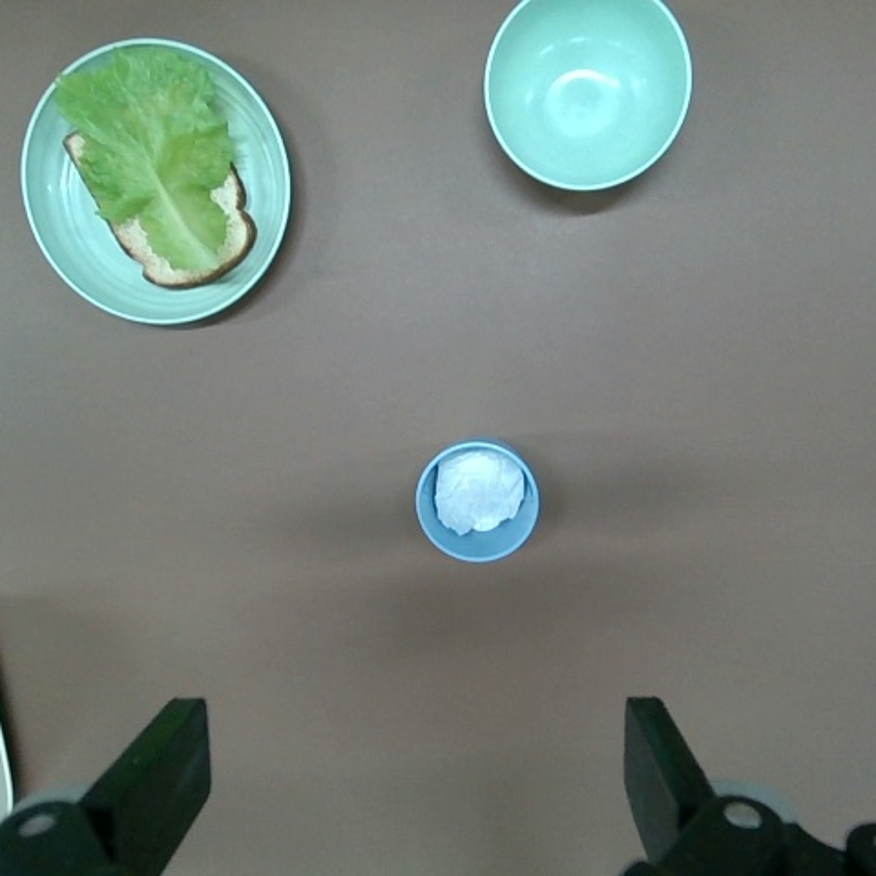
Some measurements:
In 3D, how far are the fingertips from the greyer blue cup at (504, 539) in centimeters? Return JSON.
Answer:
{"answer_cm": 33.7}
